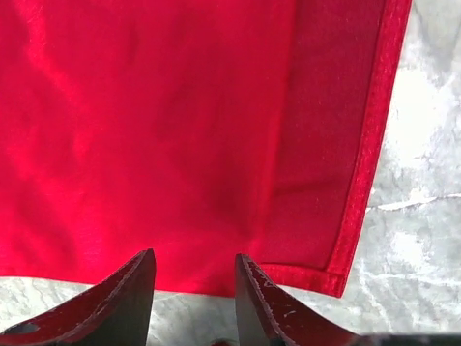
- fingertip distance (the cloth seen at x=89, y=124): 7.2 cm
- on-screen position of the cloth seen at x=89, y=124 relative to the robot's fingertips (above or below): above
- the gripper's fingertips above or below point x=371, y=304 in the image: above
